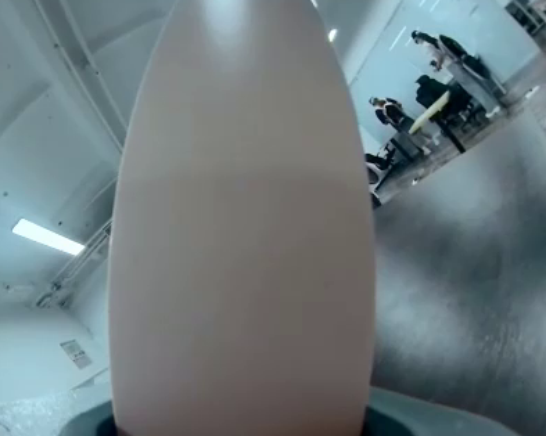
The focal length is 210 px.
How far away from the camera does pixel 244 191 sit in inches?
4.87

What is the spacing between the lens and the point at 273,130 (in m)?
0.13

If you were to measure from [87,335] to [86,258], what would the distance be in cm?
161.7

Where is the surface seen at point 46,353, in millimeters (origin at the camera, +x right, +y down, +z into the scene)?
(-3205, 1742, 1495)

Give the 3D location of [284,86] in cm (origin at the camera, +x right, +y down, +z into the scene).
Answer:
(0.9, -8.2, 12.9)

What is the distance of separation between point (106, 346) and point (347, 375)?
4.74 metres

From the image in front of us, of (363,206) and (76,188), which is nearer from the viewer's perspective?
(363,206)

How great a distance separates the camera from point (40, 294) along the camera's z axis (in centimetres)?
202.0

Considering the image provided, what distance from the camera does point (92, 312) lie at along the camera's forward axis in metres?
2.89

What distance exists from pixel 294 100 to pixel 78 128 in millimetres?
3090

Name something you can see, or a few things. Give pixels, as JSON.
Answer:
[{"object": "folder", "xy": [243, 234]}]

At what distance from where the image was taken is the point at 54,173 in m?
1.87

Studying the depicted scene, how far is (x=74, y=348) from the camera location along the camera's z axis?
2083 millimetres

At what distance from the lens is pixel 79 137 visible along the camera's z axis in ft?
6.54

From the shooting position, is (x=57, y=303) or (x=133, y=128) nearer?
(x=133, y=128)

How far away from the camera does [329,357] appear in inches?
3.52

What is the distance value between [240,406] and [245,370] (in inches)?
0.80

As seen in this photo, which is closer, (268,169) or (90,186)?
(268,169)
